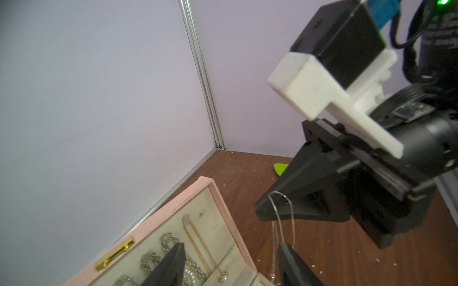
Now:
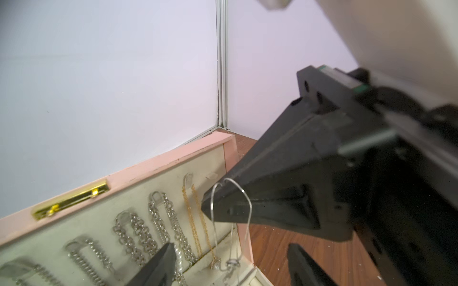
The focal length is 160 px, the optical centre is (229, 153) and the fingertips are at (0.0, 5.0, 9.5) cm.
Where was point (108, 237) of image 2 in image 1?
[138, 273]
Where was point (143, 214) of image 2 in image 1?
[158, 252]
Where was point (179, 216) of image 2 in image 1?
[187, 245]
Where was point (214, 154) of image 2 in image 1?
[202, 195]
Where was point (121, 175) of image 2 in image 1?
[139, 230]
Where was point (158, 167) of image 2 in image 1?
[164, 217]
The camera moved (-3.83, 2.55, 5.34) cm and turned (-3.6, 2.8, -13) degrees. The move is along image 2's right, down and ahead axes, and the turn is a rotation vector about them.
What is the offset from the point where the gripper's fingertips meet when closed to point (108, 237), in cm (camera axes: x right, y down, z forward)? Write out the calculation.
Same point in image 1: (138, 273)
Lens distortion: small
Without the rotation = (138, 273) rotated by (3.6, -2.8, 13) degrees = (108, 238)
Shift in y = 238 - 237 = 1 px, too small to triangulate
Depth by eye ~ 11.7 cm
Right of the camera ~ -8.9 cm
Down from the camera ~ 5.7 cm
Offset = (right, down, depth) - fingertips = (-8.9, 5.7, 11.7) - (0.0, 5.0, 9.5) = (-8.9, 0.7, 2.2) cm
Is that point where the fingertips would close? no
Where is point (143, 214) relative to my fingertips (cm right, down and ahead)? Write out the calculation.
Same point in image 1: (158, 252)
Lens distortion: small, but non-square pixels can throw off triangulation
Depth by eye ~ 12.8 cm
Right of the camera ~ -6.9 cm
Down from the camera ~ 4.5 cm
Offset = (right, down, depth) - fingertips = (-6.9, 4.5, 12.8) - (0.0, 5.0, 9.5) = (-6.9, -0.5, 3.3) cm
Is that point where the fingertips would close? no
